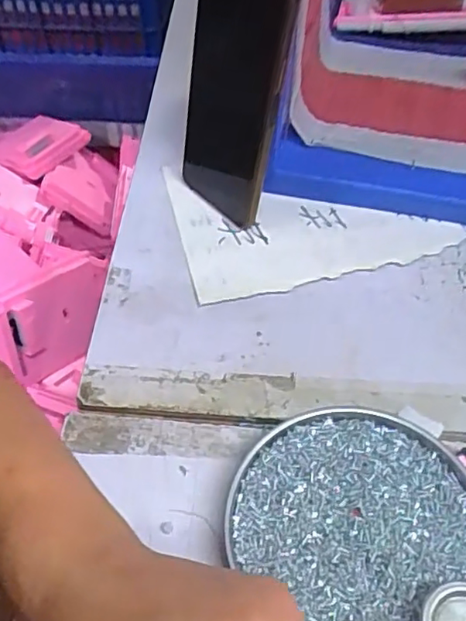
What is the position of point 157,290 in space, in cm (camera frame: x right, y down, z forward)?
(-5.1, -1.3, 41.3)

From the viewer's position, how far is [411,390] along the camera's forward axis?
37.0 centimetres

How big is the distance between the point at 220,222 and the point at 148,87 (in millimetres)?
720

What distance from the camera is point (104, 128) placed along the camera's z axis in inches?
45.58

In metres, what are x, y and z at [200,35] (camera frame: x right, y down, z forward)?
(-0.023, -0.195, 0.444)

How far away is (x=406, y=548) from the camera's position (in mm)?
308

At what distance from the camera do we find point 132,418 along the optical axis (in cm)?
36.4

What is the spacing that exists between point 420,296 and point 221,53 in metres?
0.23

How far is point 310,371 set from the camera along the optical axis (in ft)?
1.24

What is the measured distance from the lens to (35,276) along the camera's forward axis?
738 mm

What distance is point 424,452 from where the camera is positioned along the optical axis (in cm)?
33.3

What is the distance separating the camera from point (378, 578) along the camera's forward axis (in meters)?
0.30

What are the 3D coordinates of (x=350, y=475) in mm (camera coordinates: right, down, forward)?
(65, 92, 329)

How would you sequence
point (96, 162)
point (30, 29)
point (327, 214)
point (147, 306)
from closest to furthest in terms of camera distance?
1. point (147, 306)
2. point (327, 214)
3. point (96, 162)
4. point (30, 29)

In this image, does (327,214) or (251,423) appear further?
(327,214)

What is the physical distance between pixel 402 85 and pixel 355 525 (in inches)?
15.10

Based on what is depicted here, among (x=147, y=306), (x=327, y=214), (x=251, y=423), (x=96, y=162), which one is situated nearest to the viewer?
(x=251, y=423)

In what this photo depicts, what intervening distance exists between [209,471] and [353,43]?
0.43m

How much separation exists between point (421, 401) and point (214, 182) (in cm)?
25.6

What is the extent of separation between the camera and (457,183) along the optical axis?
462mm

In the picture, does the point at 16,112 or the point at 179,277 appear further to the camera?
the point at 16,112

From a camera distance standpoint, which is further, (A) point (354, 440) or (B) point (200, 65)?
(B) point (200, 65)

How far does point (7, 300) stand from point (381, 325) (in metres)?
0.45
